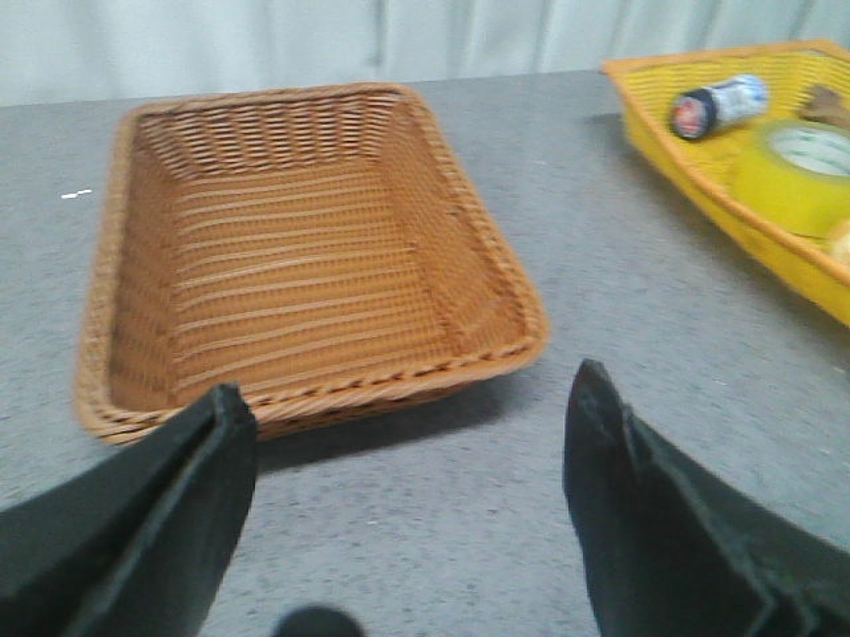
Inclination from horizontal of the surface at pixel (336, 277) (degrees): 1 degree
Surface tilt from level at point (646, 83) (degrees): 74 degrees
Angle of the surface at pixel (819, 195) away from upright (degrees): 5 degrees
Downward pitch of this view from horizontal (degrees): 44 degrees
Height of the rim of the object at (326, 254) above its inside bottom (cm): 6cm
